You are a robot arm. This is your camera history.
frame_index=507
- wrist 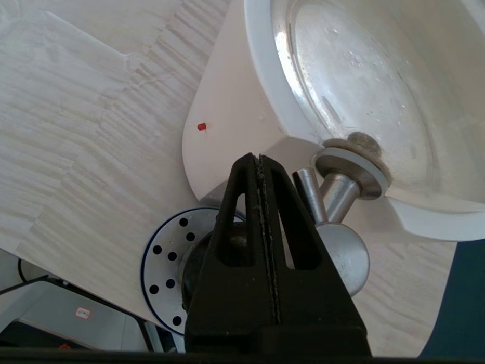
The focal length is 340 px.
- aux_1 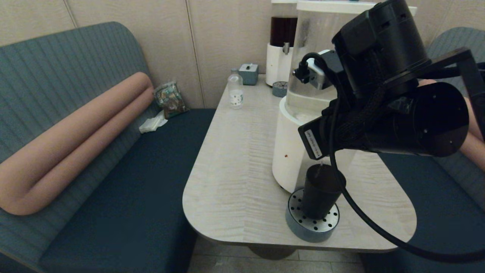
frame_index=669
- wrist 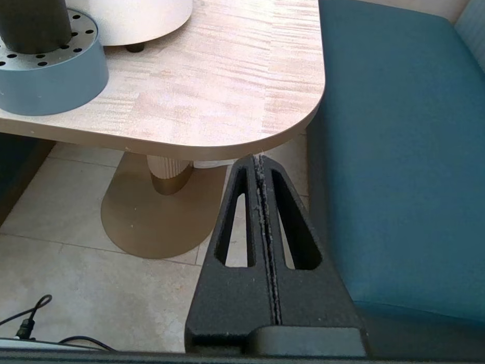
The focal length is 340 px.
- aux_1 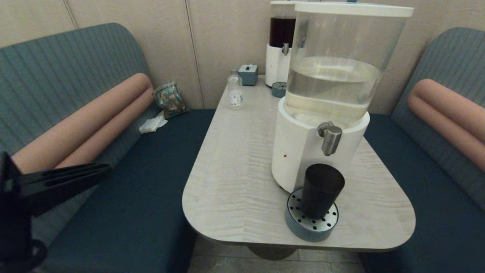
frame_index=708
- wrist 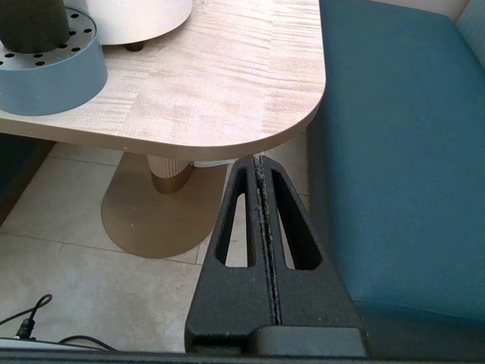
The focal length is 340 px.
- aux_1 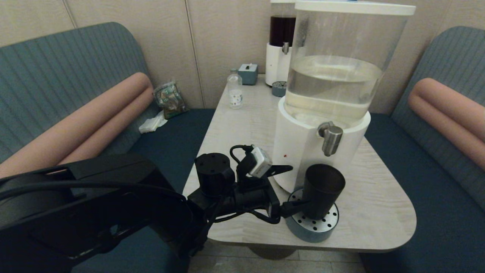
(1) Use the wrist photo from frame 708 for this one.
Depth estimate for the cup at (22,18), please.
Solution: 26.0 cm
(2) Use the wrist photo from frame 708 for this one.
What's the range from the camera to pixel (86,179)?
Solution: 108.9 cm
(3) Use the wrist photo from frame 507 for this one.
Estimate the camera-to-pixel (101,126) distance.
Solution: 34.0 cm
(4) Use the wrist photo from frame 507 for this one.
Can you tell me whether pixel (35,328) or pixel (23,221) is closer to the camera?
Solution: pixel (23,221)
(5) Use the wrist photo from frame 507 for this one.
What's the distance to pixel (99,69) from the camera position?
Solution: 35.1 cm
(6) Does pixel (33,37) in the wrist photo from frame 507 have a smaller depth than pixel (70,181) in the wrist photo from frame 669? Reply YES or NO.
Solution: YES
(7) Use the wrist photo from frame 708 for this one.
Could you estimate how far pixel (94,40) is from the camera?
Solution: 30.6 cm
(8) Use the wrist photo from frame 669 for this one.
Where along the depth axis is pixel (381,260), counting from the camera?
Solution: 55.4 cm
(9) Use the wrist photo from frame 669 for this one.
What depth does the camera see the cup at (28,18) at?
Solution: 26.4 cm
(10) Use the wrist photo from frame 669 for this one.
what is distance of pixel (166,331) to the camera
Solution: 82.6 cm
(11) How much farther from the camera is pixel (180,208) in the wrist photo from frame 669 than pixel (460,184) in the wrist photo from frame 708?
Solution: 40.0 cm
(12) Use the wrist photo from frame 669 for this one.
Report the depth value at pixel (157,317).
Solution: 84.4 cm
